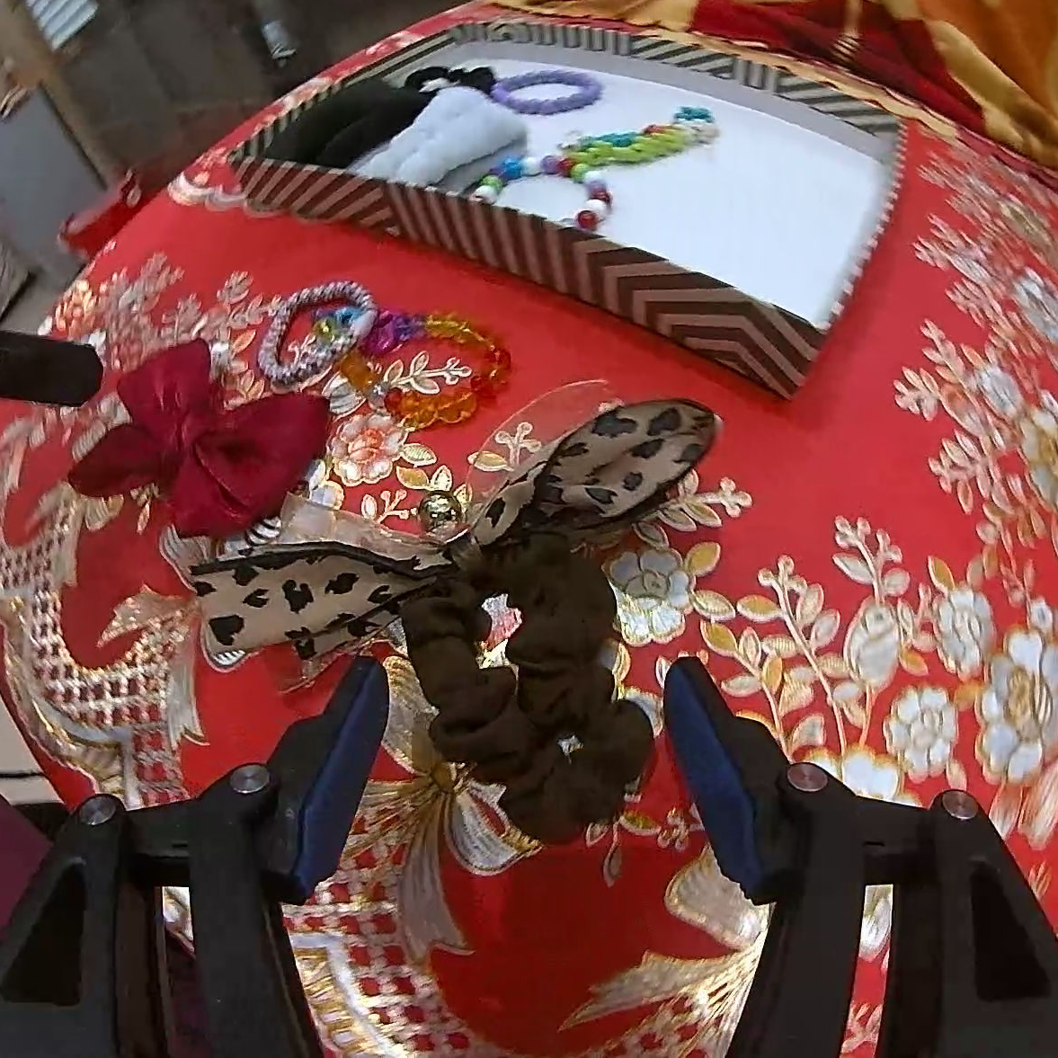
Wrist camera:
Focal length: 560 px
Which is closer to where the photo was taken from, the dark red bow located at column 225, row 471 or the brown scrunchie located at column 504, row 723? Going with the brown scrunchie.
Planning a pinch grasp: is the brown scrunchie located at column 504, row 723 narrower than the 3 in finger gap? yes
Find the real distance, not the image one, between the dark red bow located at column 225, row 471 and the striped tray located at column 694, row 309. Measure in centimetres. Roughly 16.5 cm in a straight line.
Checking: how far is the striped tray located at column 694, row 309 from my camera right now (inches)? About 6.4 in.
